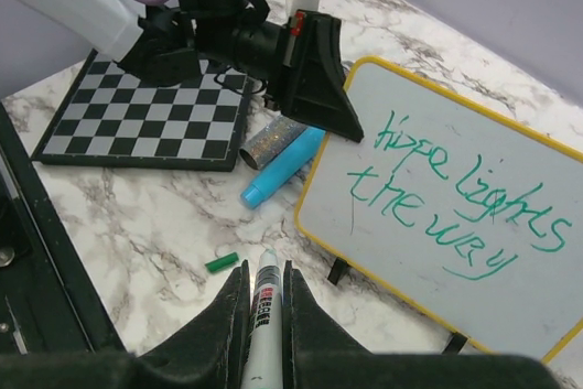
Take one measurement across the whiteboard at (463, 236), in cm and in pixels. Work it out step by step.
Physical size: about 20.8 cm
Edges: (427, 313), (517, 123)
Apparent size = sqrt((517 - 427)^2 + (313 - 123)^2) = 210 px
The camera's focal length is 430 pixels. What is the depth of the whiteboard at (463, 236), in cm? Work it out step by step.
Distance = focal length * physical size / apparent size = 430 * 20.8 / 210 = 42.6 cm
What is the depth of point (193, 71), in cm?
44.9
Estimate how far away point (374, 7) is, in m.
0.806
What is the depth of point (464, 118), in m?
0.381
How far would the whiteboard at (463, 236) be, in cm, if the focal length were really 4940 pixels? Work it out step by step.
Distance = focal length * physical size / apparent size = 4940 * 20.8 / 210 = 489.3 cm
